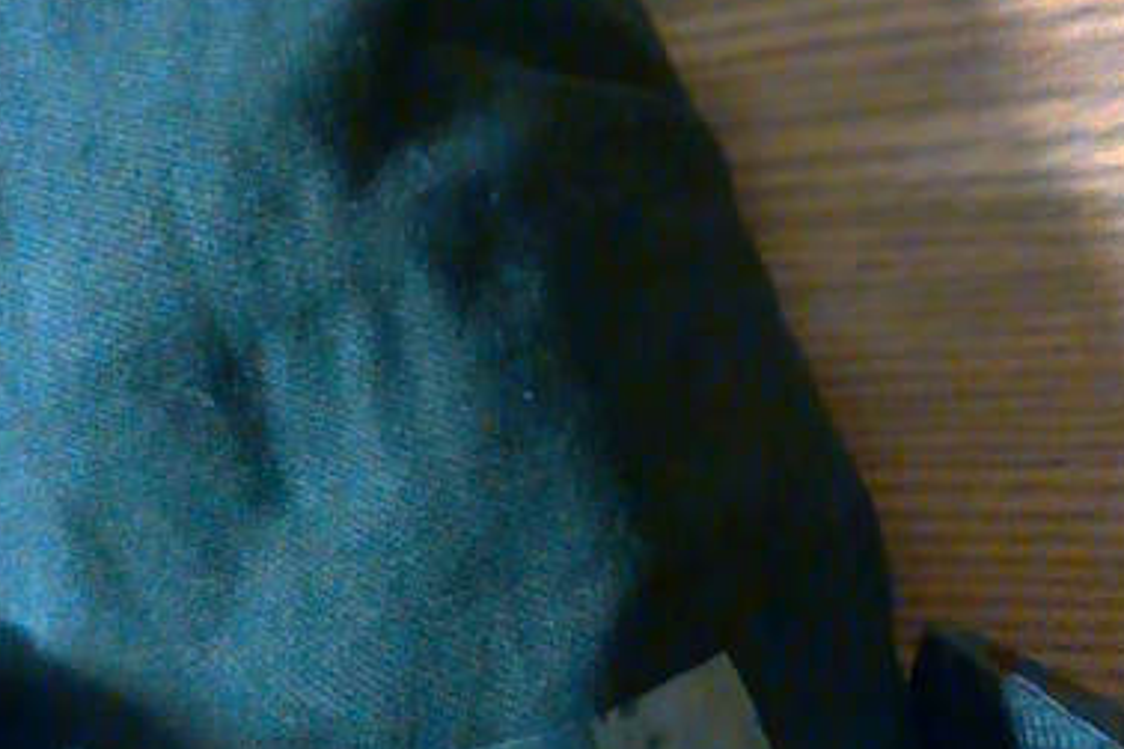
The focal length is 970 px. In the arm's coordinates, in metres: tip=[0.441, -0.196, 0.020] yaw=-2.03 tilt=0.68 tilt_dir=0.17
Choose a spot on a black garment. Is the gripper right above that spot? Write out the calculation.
Black garment: pixel (209, 325)
Where the gripper would land: (464, 674)
Error right in the picture ~ -0.016 m
Error up in the picture ~ 0.033 m
Picture right, in the arm's axes = (cos(yaw), sin(yaw)) = (cos(-2.03), sin(-2.03)) = (-0.443, -0.896)
Picture up, in the arm's axes = (-sin(yaw), cos(yaw)) = (0.896, -0.443)
Move = error right * picture right + error up * picture up = -0.016 * (-0.443, -0.896) + 0.033 * (0.896, -0.443) = (0.037, 0.000) m
New position = tip + move = (0.441, -0.196) + (0.037, 0.000) = (0.478, -0.196) m
Length of the move = sqrt(0.037**2 + 0.000**2) = 0.037 m
Lined up (within 0.02 m)? 0.037 >= 0.02, so no
